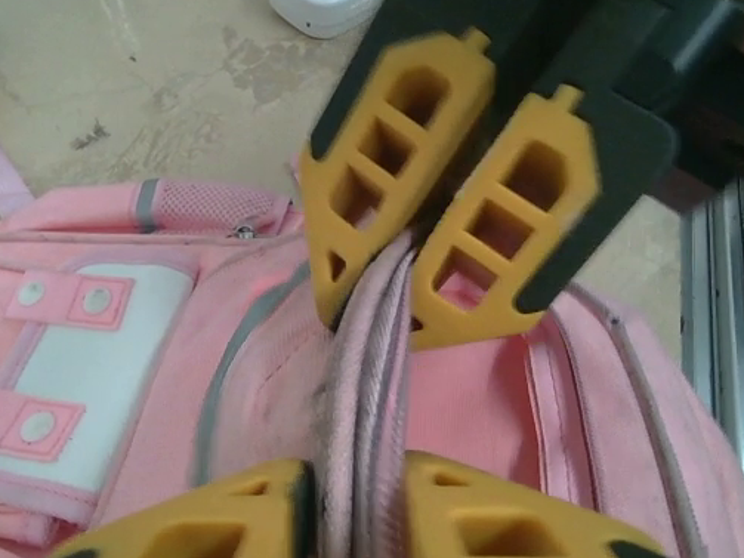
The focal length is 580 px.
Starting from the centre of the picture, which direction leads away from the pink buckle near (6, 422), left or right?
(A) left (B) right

(B) right

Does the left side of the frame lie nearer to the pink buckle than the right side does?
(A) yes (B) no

(A) yes

